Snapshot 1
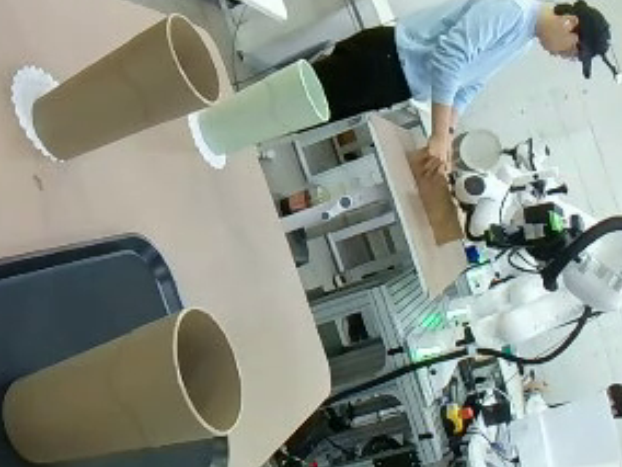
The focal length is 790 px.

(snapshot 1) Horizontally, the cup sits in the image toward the left.
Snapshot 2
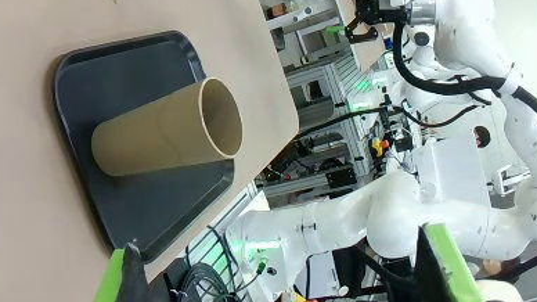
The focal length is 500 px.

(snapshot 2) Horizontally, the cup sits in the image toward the left.
